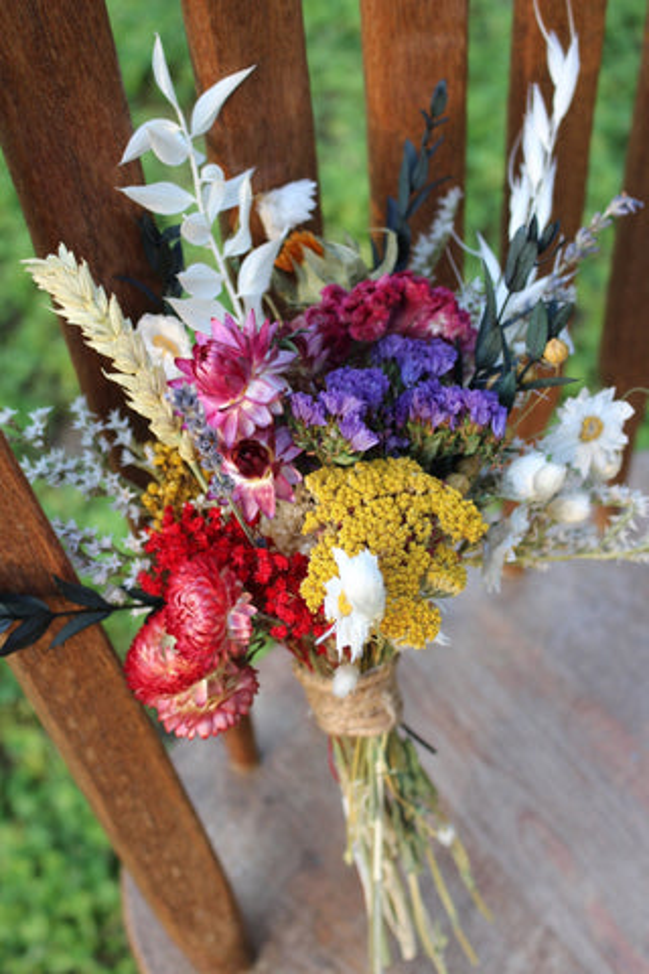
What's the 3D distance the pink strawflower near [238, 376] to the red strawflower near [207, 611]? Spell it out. eight centimetres
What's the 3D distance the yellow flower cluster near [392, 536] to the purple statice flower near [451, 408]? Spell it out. five centimetres
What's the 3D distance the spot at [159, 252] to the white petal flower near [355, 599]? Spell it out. sixteen centimetres
